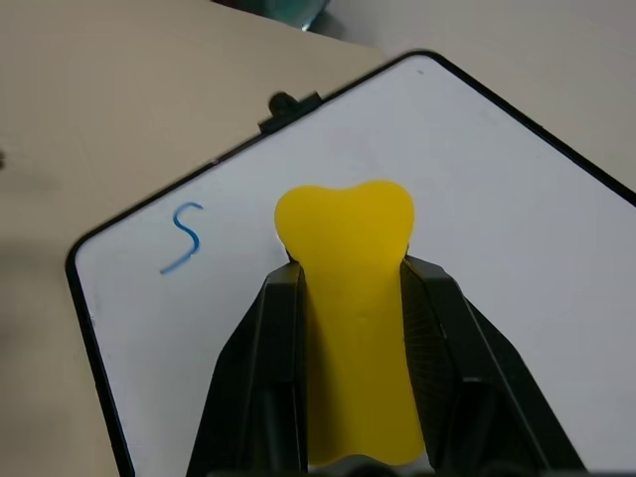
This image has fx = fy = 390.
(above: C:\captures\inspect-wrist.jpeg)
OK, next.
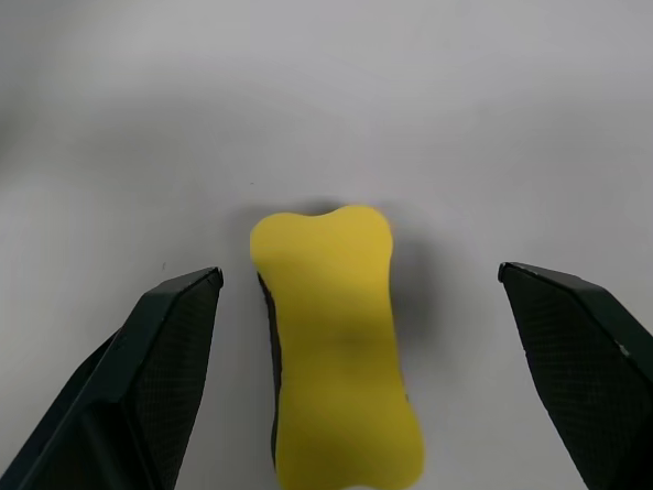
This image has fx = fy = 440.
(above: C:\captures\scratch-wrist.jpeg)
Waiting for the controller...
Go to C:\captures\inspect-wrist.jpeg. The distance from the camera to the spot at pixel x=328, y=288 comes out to 9.5 centimeters.
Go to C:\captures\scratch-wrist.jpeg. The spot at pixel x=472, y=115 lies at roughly 15.1 centimeters from the camera.
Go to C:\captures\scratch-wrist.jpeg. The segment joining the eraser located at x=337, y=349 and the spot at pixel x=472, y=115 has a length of 9.6 centimeters.
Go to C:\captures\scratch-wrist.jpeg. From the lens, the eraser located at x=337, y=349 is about 10.5 centimeters away.
